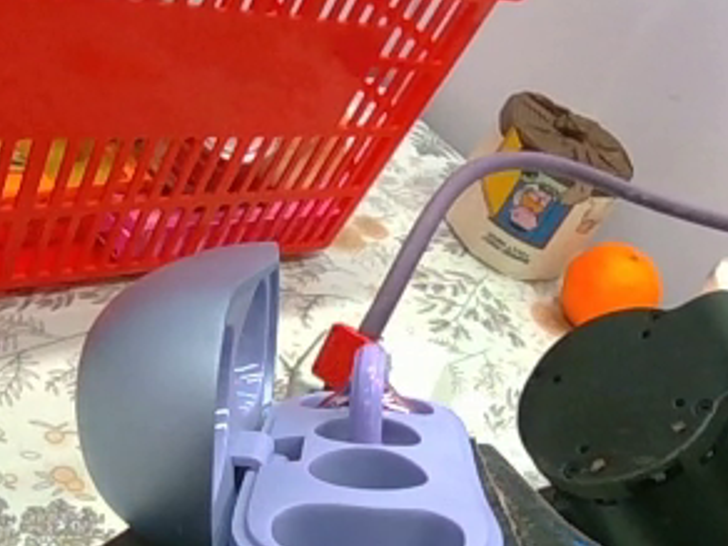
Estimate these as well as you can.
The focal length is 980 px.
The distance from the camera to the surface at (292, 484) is 10.3 cm.
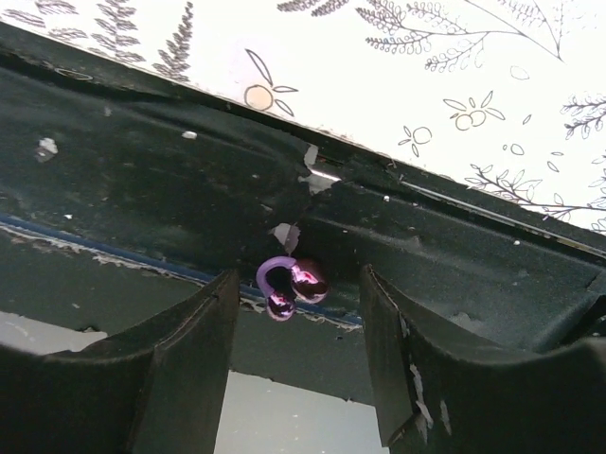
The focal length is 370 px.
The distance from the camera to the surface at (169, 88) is 11.5 cm.
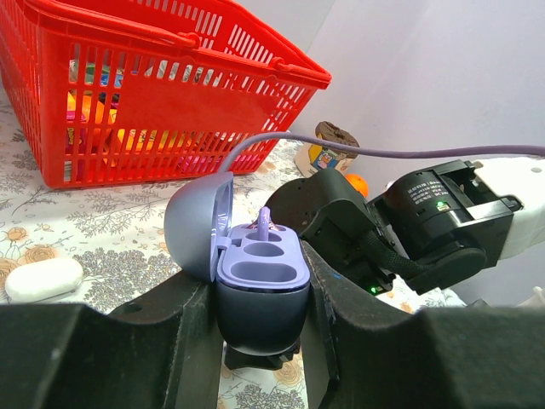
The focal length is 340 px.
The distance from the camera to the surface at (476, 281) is 73.4 cm.
